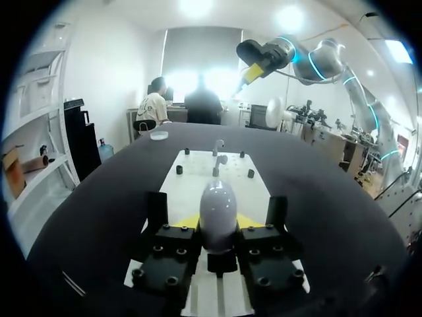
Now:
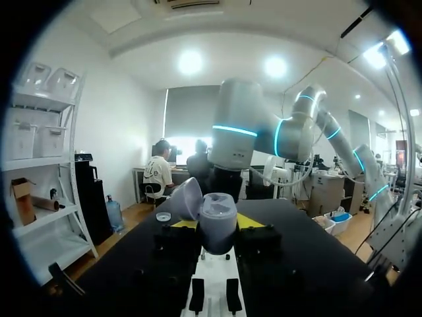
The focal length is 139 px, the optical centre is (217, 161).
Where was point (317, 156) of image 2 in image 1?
[321, 111]
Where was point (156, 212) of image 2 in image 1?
[151, 133]
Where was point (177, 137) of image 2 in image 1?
[176, 76]
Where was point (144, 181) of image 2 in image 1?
[138, 118]
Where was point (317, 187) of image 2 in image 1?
[318, 142]
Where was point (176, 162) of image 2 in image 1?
[173, 101]
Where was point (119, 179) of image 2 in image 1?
[112, 122]
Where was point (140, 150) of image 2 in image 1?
[135, 91]
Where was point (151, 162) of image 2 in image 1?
[145, 98]
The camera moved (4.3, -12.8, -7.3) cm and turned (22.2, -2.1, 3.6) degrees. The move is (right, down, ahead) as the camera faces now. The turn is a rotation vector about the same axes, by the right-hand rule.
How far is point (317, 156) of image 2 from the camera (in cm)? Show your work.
Same point in image 1: (321, 111)
Lens distortion: too large to triangulate
Depth ≈ 170.5 cm
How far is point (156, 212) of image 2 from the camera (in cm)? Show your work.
Same point in image 1: (151, 133)
Lens distortion: too large to triangulate
Depth ≈ 54.6 cm
